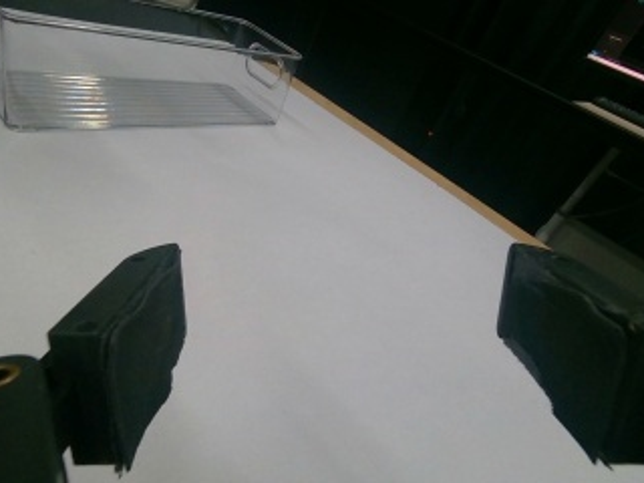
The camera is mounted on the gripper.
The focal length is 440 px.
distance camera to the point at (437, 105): 60.7 inches.
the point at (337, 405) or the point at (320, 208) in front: The point at (337, 405).
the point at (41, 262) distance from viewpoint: 8.1 inches.
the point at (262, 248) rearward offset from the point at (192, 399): 4.0 inches.
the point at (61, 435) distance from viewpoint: 2.3 inches.
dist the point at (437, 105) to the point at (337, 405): 59.0 inches.
